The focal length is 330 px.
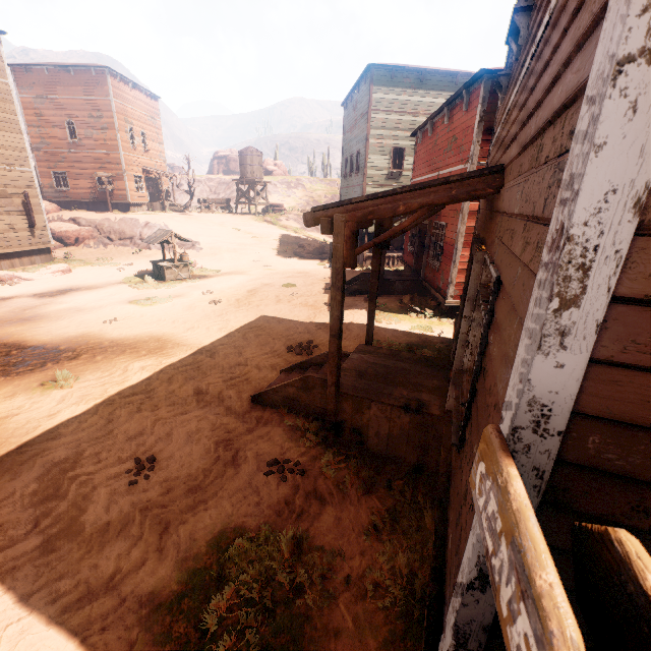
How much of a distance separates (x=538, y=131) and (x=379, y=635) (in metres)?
4.19

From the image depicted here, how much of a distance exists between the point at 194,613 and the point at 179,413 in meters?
3.53

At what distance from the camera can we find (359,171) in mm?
21359

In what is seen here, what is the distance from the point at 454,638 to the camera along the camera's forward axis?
1748mm

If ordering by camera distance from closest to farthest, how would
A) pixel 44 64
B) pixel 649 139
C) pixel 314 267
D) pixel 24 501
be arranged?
pixel 649 139 < pixel 24 501 < pixel 314 267 < pixel 44 64

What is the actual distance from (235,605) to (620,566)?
3769mm

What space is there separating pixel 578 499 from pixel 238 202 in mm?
38524

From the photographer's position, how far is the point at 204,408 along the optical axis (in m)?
6.34

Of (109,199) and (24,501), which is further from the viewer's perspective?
(109,199)

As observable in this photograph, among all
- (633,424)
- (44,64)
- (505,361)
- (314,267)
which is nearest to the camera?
(633,424)

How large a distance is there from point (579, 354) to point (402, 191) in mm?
3335

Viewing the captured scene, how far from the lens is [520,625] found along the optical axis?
0.68m

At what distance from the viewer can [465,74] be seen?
1900 cm

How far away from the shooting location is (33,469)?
15.8ft

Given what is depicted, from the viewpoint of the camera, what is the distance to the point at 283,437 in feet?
18.4

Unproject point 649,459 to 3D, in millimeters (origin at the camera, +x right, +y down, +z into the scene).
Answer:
(1128, 466, 1133)

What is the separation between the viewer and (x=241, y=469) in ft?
16.2

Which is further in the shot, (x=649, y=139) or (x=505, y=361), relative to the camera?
(x=505, y=361)

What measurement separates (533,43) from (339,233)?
2486 mm

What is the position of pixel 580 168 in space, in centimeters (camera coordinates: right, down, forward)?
(77, -47, 98)

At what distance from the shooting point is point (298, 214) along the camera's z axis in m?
39.8

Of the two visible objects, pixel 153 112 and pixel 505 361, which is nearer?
pixel 505 361

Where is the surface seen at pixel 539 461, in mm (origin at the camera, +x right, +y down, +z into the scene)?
(824, 523, 1253)
